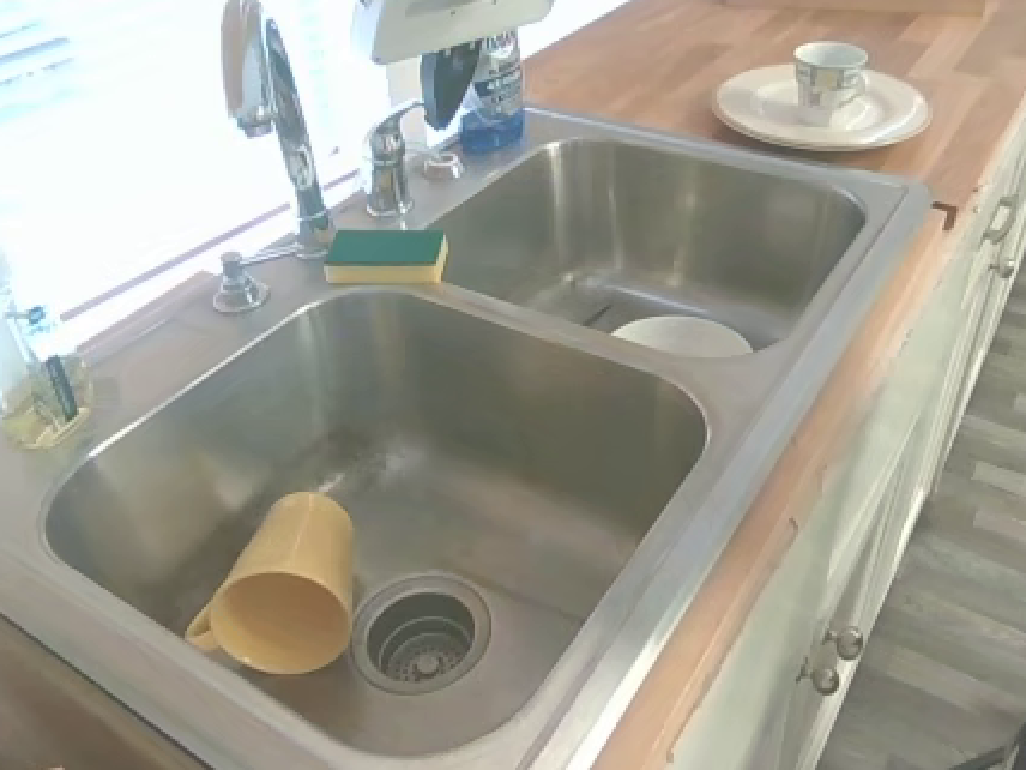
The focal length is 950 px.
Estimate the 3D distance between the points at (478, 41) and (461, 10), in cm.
5.2
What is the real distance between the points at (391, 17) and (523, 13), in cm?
14.5
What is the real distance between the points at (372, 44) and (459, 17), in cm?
8.4
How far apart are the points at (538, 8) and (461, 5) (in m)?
0.09
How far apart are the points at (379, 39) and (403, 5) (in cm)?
3.2
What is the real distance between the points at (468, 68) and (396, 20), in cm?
11.6
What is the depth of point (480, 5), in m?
0.79
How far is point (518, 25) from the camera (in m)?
0.84
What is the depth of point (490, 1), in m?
0.79
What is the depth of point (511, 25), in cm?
83.2
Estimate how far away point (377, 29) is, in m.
0.73
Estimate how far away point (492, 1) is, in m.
0.80
